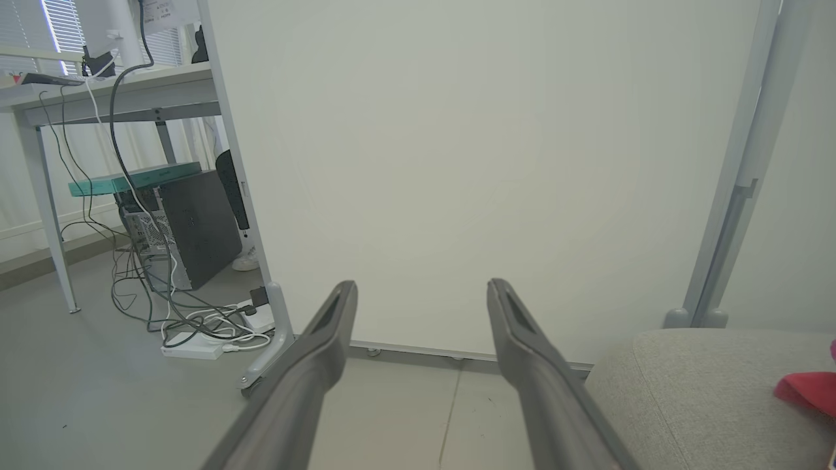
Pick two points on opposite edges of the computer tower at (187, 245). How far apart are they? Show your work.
Actual size: about 44.9 cm
Edge pixels: (166, 182), (200, 285)
Size in pixels = sqrt((200 - 166)^2 + (285 - 182)^2) = 108 px
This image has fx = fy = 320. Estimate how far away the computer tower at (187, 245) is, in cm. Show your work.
Depth = focal length * actual size / size in pixels = 320 * 44.9 / 108 = 133.0 cm
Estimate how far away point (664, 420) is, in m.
0.29
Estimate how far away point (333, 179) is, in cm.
67.4
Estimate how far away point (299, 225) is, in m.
0.73
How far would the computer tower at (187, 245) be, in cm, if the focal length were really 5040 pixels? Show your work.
Depth = focal length * actual size / size in pixels = 5040 * 44.9 / 108 = 2095.3 cm
